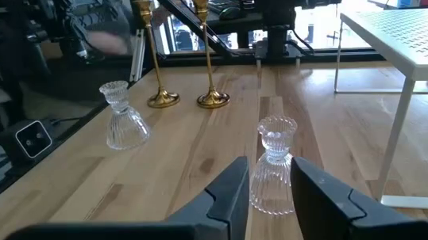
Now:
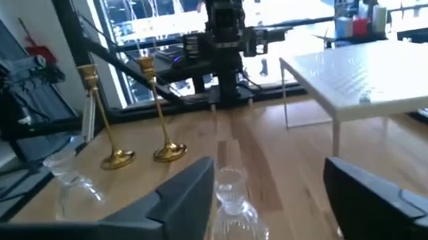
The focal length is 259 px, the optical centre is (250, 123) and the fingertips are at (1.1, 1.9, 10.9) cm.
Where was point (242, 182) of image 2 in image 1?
[290, 133]
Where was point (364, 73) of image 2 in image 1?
out of view
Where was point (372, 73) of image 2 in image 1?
out of view
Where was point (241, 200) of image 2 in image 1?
[286, 152]
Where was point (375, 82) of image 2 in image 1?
out of view
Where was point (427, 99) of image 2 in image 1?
out of view
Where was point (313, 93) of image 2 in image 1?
[383, 49]
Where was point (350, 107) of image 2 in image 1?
out of view
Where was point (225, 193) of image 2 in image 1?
[272, 141]
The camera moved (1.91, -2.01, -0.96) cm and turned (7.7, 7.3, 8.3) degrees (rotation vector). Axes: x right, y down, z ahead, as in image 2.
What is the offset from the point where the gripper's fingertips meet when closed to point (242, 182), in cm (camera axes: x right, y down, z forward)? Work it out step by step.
In image 1: (290, 133)
Lens distortion: small
Corrected for the turn = (290, 133) rotated by (-7.7, -7.3, -8.3) degrees = (261, 164)
Disparity in x = 261 − 242 = 19 px
Pixels from centre = 261 − 250 = 11 px
Depth = (focal length × move right − pixels from centre × move ahead) ÷ disparity = (259 × 1.91 − 11 × (-0.96)) ÷ 19 = (494.69 − (-10.56)) ÷ 19 = 505.25 ÷ 19 = 26.6 cm
Right of the camera = (x − centre x) × depth ÷ focal length = (242 − 250) × 26.6 ÷ 259 = -0.8 cm
Down from the camera = (y − centre y) × depth ÷ focal length = (182 − 123) × 26.6 ÷ 259 = 6.1 cm
Offset = (right, down, depth) − fingertips = (-0.8, 6.1, 26.6) − (1.1, 1.9, 10.9) = (-1.9, 4.2, 15.7) cm
Would the fingertips close on that exact spot? no
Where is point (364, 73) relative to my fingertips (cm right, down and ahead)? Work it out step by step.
In image 1: out of view, so can't triangulate
Estimated depth ≈ 32.1 cm
Right of the camera ≈ 14.3 cm
Down from the camera ≈ -6.3 cm
Offset = (right, down, depth) − fingertips = (14.3, -6.3, 32.1) − (1.1, 1.9, 10.9) = (13.2, -8.2, 21.2) cm
Would the fingertips close on that exact spot? no
